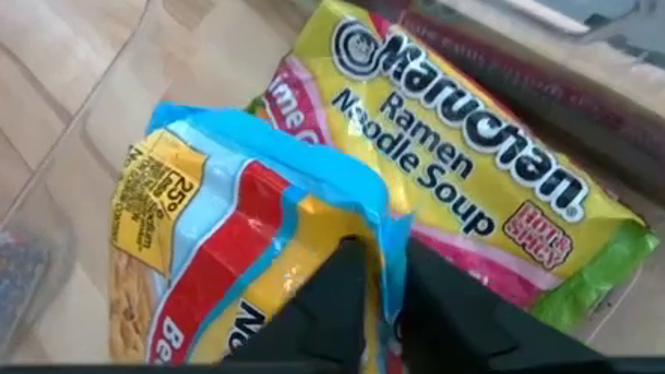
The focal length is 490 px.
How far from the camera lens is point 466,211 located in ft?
0.470

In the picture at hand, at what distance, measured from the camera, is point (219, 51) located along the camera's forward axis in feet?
0.822

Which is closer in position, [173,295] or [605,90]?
[173,295]

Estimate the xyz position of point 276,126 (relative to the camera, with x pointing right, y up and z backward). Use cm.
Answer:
(-1.9, 2.1, -17.1)

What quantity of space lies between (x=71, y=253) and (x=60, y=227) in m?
0.018

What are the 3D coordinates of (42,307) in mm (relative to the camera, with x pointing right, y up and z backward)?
(-152, -63, -259)

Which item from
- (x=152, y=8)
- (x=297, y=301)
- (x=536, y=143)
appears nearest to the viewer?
(x=297, y=301)

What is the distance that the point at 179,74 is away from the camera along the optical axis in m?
0.259

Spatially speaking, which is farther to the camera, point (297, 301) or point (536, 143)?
point (536, 143)

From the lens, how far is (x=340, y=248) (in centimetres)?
10.1

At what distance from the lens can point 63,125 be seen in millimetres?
286

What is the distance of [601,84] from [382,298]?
0.363 feet

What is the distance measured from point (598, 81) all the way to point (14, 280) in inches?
10.59

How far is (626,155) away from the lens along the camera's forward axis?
149mm

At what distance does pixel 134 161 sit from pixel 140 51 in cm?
15.5

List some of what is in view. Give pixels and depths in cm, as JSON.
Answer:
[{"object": "yellow Maruchan ramen packet", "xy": [466, 170], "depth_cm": 14.5}]

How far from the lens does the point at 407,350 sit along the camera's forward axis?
10.3 cm

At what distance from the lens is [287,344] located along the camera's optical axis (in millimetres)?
63
